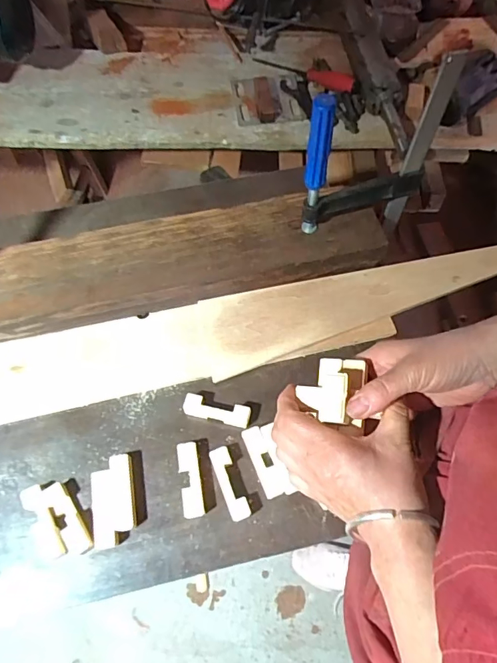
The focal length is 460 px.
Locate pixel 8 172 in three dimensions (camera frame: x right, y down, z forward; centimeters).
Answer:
(-91.6, -60.8, 177.1)

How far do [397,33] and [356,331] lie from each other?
0.77 m

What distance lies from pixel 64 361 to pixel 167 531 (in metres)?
0.24

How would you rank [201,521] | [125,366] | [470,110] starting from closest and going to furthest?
[201,521] < [125,366] < [470,110]

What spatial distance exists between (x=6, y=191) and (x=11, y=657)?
152.4cm

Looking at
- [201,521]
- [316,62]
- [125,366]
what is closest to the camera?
[201,521]

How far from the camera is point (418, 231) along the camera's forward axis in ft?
5.17

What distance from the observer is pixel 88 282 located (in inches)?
22.65

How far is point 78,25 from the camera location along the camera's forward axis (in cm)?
108.7

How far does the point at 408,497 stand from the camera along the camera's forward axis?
344 mm

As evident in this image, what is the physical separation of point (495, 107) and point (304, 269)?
64.8cm

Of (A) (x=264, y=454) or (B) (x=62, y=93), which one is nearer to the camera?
(A) (x=264, y=454)

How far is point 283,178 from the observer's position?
29.01 inches

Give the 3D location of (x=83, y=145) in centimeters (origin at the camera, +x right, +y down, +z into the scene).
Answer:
(-33.0, -37.2, 92.5)

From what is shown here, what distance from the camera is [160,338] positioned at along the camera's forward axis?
0.59 meters

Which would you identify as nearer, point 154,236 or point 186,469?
point 186,469

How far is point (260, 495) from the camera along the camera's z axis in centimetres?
51.4

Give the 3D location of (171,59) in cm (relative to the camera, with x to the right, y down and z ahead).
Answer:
(-16.9, -59.5, 101.5)

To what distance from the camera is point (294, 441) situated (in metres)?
0.39

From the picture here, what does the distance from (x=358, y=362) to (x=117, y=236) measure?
1.208 feet

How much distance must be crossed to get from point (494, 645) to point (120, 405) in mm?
461

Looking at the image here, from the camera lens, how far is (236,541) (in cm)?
49.6

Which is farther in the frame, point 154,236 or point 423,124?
point 154,236
